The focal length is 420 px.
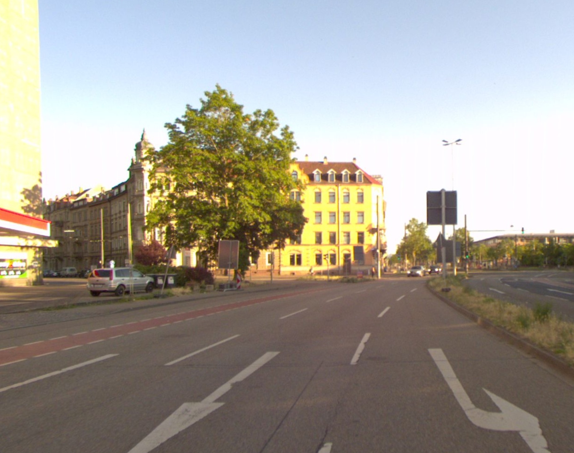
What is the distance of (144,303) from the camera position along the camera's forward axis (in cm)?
2210

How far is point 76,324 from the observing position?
51.8 feet

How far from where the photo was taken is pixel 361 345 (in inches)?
332

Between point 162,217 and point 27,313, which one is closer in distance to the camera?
point 27,313

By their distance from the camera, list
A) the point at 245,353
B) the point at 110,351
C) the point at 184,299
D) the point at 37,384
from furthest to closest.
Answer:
the point at 184,299, the point at 110,351, the point at 245,353, the point at 37,384

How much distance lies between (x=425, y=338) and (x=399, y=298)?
1099cm

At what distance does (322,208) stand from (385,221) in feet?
35.9

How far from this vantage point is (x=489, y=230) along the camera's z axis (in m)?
51.5

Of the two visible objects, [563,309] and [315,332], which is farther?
[563,309]

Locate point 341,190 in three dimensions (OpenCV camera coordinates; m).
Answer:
(9.67, -5.88, 71.18)

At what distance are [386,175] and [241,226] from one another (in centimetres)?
4350

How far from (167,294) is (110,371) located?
17.7 m

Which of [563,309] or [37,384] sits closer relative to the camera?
[37,384]

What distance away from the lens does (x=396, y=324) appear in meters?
11.0

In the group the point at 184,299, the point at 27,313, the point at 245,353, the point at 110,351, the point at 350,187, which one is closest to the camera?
the point at 245,353

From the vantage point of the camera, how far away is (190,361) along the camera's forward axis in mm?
8041

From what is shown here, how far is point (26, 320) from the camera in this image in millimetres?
16542

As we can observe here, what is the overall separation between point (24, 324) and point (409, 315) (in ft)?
42.3

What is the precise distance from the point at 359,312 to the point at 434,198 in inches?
840

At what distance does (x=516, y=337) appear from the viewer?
7.31 meters

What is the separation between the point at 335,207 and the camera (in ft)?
233

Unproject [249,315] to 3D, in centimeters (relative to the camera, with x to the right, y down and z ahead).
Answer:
(-120, 323, 1557)

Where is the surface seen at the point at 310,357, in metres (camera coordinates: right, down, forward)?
(0.47, 2.41, 7.61)
